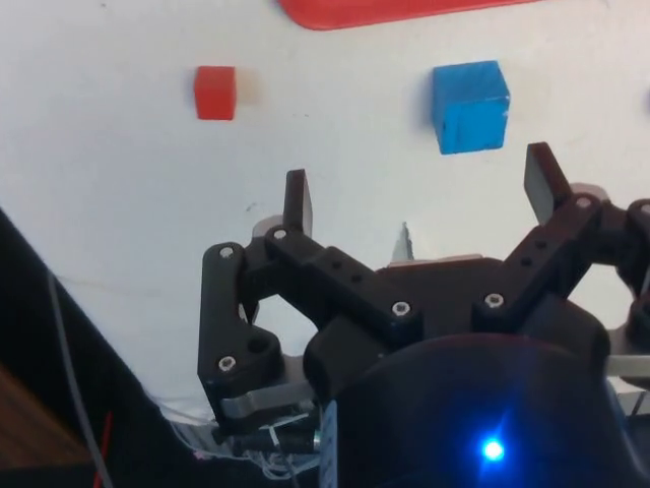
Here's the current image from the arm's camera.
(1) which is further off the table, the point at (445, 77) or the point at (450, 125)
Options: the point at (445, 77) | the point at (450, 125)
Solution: the point at (450, 125)
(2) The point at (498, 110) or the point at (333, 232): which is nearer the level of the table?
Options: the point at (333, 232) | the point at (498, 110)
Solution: the point at (333, 232)
